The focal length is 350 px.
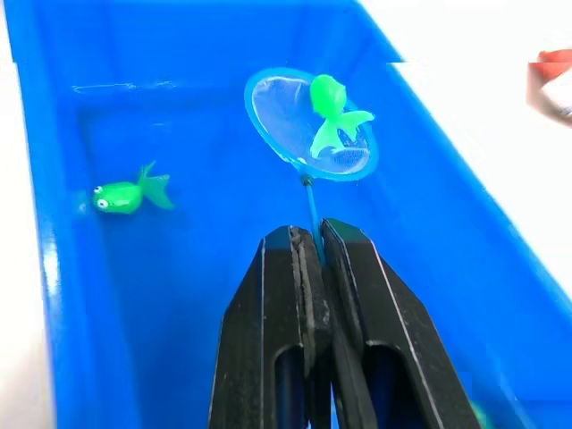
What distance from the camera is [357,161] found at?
0.160m

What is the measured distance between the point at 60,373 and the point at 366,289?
7.8cm

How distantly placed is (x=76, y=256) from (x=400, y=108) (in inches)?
6.80

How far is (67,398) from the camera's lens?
8.4 cm

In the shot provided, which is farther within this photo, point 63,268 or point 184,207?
point 184,207

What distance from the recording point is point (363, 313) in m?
0.060

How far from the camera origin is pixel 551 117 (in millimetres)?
386

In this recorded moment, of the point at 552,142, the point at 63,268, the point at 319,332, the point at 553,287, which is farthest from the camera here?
the point at 552,142

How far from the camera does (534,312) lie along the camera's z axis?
0.504ft

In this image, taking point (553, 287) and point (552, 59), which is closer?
point (553, 287)

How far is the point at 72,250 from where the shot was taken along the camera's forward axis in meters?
0.108

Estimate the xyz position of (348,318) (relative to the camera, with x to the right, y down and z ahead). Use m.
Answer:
(0.011, 0.019, 0.062)

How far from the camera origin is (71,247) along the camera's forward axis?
0.353 feet

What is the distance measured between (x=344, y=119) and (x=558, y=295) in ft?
0.398

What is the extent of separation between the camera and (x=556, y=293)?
147 mm

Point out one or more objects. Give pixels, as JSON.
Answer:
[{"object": "net", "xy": [307, 122]}]

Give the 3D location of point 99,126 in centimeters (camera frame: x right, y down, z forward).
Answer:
(-10.3, -4.7, 19.2)

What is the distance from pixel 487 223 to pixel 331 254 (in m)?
0.124
